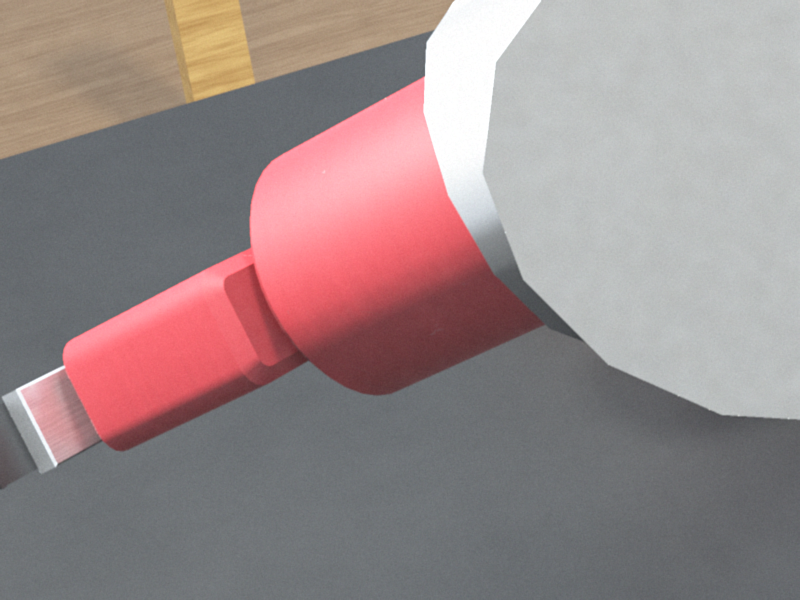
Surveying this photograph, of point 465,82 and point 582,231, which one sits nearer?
point 582,231

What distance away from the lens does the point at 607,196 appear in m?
0.446

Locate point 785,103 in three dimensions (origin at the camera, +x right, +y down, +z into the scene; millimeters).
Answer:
(69, -35, 424)

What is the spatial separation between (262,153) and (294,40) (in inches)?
63.17

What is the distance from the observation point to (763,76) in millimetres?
423

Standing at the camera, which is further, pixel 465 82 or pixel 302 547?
pixel 302 547

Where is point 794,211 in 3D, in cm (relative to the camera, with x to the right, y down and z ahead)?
(7.3, -1.6, 43.6)

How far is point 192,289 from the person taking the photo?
526 mm

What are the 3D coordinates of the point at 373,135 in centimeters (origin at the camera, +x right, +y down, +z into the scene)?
(-0.6, -3.6, 51.8)

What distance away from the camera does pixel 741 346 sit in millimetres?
456

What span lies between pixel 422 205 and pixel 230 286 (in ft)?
0.169

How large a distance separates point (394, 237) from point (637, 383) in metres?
0.355

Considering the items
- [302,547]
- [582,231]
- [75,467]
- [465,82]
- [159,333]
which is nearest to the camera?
[582,231]

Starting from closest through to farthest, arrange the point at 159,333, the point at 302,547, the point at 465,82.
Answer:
the point at 465,82 < the point at 159,333 < the point at 302,547

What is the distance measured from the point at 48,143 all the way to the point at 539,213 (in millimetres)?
2096

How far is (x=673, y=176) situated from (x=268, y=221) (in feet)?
0.401

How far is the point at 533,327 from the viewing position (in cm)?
52.4

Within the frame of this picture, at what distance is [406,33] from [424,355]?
210.0 cm

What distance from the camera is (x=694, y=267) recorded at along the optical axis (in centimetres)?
44.9

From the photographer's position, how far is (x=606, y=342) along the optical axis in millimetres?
465

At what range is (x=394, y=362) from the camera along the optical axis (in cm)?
53.1

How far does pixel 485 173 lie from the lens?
0.451m
